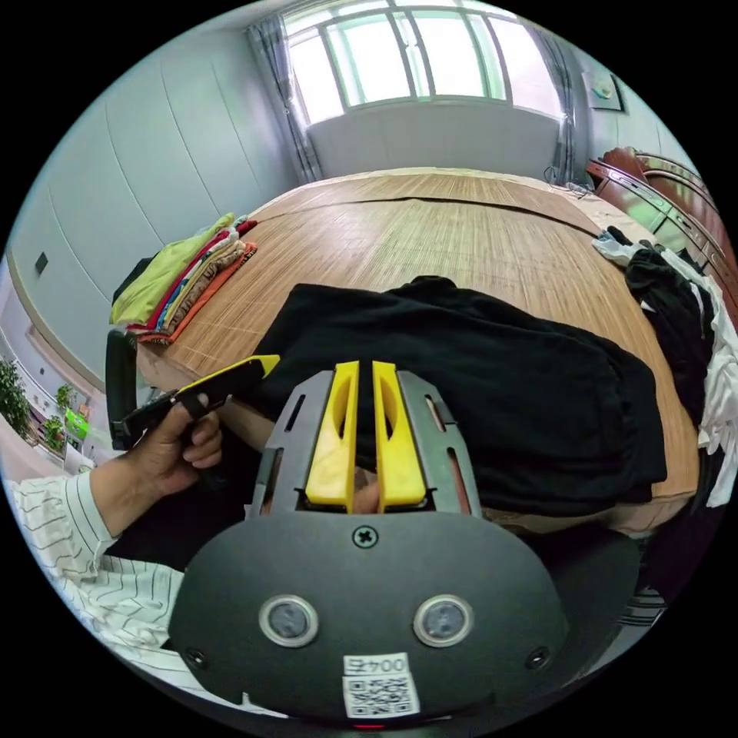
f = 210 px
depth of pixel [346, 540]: 4.3 centimetres
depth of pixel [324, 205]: 72.5 centimetres
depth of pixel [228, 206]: 131.1 centimetres
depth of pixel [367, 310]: 26.5 centimetres
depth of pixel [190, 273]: 40.2 centimetres
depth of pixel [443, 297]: 26.3 centimetres
